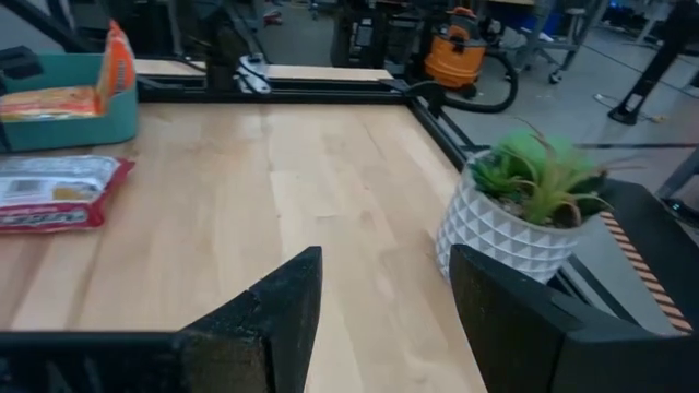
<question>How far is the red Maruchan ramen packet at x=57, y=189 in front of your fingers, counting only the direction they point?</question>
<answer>24.9 cm.</answer>
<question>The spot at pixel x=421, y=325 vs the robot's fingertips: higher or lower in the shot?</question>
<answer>Lower.</answer>
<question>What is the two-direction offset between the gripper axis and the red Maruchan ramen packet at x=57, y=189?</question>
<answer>Left: 31.9 cm, then down: 6.4 cm.</answer>
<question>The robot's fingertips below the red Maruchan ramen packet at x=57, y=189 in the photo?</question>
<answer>Yes.</answer>
